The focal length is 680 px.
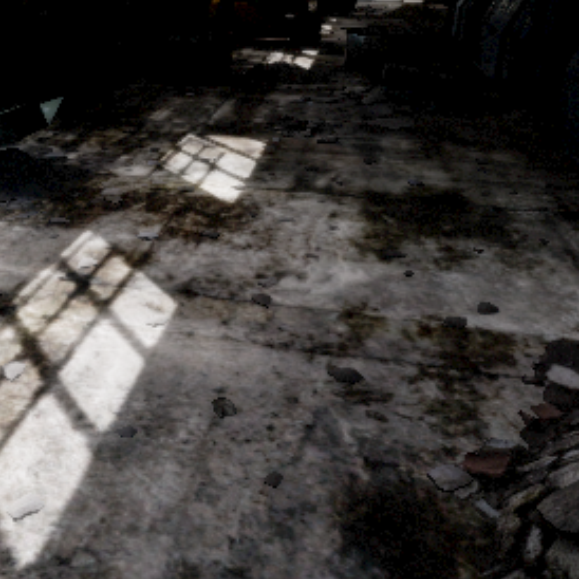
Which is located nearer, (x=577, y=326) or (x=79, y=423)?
(x=79, y=423)

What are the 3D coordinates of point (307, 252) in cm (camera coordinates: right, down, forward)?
(12, -35, 611)

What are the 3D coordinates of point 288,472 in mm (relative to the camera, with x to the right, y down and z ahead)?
(-36, 914, 3580)

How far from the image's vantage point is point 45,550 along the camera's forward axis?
2966 millimetres

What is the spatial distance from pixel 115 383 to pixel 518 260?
3.81m

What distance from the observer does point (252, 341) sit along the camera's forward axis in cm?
468

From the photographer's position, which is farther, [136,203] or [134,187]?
[134,187]

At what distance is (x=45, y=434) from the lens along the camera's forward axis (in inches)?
143

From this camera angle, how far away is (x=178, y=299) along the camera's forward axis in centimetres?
514

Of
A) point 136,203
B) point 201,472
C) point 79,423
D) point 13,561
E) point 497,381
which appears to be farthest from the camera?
point 136,203

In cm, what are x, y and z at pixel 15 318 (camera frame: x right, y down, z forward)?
(-199, 20, 469)

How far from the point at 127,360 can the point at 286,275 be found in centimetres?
175

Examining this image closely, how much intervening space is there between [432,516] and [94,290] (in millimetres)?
2979

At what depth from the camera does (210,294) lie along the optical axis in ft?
17.2

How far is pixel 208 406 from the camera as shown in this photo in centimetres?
399

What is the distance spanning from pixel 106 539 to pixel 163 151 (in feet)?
21.6

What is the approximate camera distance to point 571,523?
315cm

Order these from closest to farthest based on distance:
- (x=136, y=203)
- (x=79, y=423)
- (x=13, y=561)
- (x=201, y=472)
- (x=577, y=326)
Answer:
(x=13, y=561), (x=201, y=472), (x=79, y=423), (x=577, y=326), (x=136, y=203)

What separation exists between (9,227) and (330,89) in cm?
880

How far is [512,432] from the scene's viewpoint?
4.07m

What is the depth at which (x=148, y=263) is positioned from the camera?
568 cm

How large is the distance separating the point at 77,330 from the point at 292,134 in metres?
6.21
